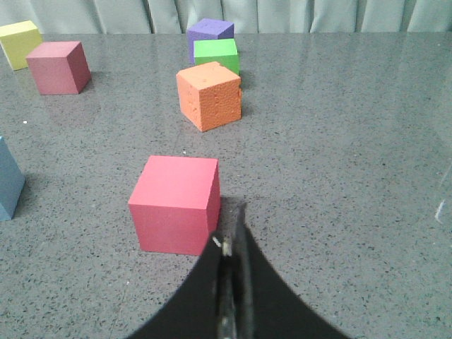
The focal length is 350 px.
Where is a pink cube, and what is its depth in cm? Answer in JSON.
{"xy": [174, 198], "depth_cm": 27.0}
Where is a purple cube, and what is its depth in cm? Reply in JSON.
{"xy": [209, 28], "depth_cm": 57.3}
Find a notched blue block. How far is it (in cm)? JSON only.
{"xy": [11, 176], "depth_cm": 35.4}
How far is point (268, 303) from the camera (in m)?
0.07
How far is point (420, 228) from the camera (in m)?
0.31
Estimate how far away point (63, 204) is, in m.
0.35
